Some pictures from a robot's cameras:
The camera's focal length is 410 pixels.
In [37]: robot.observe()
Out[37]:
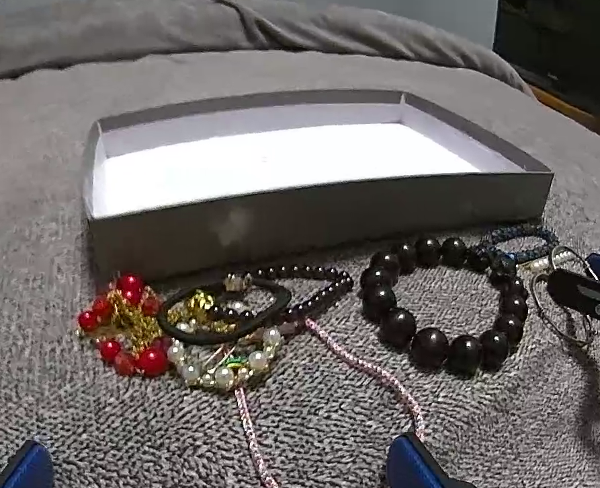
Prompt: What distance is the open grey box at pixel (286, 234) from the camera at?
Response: About 18.8 centimeters.

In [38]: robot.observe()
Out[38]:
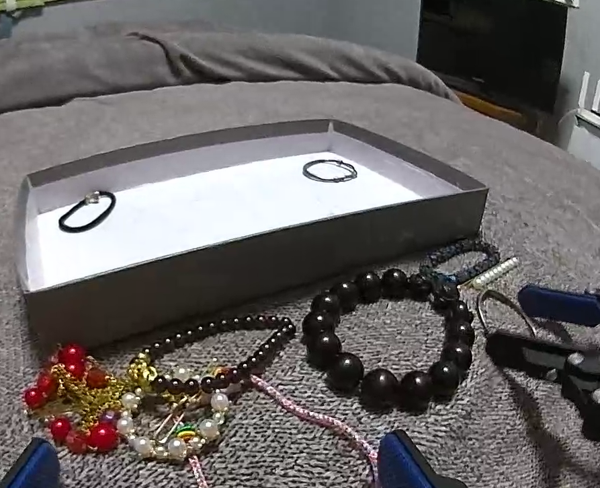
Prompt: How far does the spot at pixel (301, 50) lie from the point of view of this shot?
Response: About 89.4 centimeters.

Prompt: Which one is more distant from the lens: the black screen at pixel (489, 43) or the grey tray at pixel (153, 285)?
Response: The black screen.

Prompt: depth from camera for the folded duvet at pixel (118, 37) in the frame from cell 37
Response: About 69.2 centimeters.

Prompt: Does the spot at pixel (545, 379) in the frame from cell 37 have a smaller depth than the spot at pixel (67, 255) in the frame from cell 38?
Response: Yes.

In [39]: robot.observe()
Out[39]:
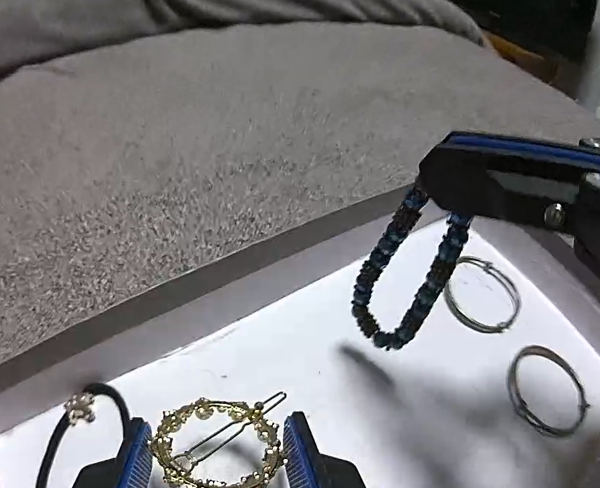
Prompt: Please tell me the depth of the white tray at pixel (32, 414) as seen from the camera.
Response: About 12.8 centimeters.

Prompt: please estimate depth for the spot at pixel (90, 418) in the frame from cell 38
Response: About 11.8 centimeters.

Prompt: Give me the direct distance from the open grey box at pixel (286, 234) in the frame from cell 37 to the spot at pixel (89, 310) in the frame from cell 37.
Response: About 9.2 centimeters.

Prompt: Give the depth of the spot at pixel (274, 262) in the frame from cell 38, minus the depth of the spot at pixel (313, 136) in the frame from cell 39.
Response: -13.0 centimeters.

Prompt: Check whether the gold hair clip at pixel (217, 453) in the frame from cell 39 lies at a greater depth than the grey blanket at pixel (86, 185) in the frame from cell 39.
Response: No.

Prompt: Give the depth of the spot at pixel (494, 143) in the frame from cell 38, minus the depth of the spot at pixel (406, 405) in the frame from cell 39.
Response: 44.7 centimeters.

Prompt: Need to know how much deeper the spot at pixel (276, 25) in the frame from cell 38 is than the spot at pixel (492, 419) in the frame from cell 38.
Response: About 227.8 centimeters.

